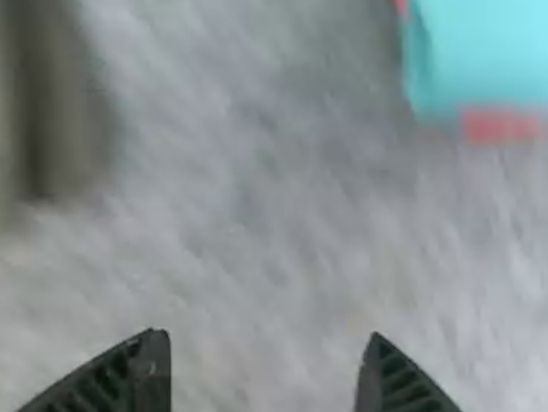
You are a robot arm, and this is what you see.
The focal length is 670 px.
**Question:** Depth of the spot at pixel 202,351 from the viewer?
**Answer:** Approximately 186 millimetres.

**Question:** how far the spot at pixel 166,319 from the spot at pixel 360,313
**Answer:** approx 55 millimetres

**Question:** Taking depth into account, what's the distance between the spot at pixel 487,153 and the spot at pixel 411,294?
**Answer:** Looks like 45 millimetres.

